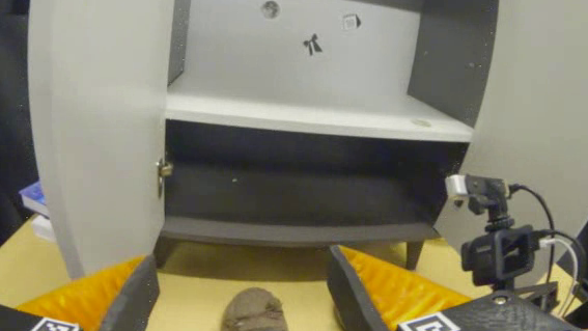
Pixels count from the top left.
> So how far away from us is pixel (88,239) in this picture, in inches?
Its depth is about 7.5 in.
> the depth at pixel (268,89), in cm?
It's 59.3 cm away.
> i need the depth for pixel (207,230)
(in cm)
Around 47.1 cm.
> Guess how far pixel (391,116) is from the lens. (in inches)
Estimated at 19.9 in.
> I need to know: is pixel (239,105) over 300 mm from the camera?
yes
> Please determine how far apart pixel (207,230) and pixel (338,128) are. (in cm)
approx 24.9 cm
